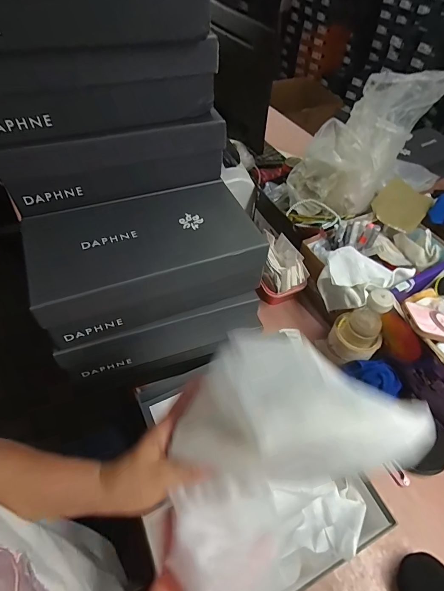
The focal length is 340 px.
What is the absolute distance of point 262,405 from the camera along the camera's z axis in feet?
0.921

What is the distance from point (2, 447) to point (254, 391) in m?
0.280

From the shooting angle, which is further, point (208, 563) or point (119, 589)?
point (119, 589)

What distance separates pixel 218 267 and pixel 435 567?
0.517 metres

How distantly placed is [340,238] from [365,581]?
0.583 m

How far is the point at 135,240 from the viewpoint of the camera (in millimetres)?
453

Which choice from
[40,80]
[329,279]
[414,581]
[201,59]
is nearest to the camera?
[40,80]

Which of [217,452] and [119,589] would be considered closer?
[217,452]

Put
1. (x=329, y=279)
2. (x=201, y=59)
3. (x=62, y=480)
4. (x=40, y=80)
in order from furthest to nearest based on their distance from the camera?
(x=329, y=279) > (x=201, y=59) > (x=40, y=80) > (x=62, y=480)

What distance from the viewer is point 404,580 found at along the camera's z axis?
17.90 inches

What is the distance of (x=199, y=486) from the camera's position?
32.1cm

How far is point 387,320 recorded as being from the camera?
0.587 meters

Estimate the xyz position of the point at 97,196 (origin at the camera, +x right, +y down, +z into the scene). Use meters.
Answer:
(-0.176, -0.140, 0.485)

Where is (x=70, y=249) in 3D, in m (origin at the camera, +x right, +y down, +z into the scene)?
(-0.188, -0.057, 0.427)

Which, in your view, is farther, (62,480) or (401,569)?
(401,569)

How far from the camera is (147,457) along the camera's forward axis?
0.316m

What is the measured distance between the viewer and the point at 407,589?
44.8 cm

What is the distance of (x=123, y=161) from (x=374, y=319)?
47.8cm

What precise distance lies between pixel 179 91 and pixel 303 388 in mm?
389

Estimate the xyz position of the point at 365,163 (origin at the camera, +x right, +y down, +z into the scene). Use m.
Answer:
(0.298, -0.273, 0.694)

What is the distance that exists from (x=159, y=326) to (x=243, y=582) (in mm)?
305

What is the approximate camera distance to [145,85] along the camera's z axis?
0.412m

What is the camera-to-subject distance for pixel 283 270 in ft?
2.326
